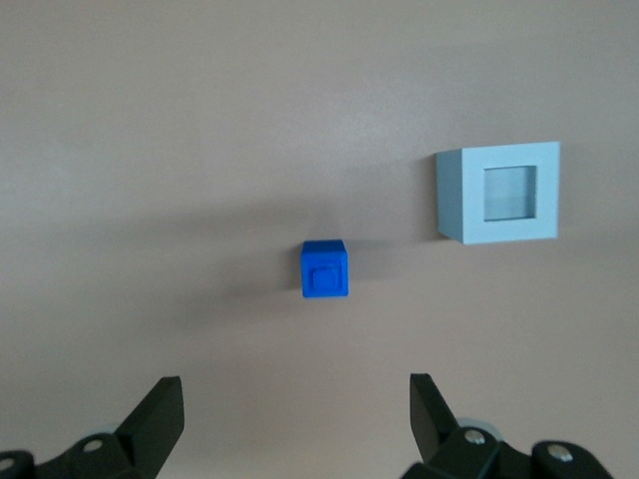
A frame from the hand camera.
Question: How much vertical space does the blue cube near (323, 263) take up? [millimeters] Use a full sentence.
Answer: The blue cube near (323, 263) stands 72 mm high.

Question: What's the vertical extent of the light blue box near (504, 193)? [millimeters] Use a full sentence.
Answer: The light blue box near (504, 193) rises 80 mm from the table.

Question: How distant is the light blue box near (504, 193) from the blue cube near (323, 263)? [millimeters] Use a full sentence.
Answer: Taking depth into account, the blue cube near (323, 263) and the light blue box near (504, 193) are 182 mm apart.

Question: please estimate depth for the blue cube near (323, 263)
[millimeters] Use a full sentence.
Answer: The z-distance from the camera to the blue cube near (323, 263) is 367 mm.

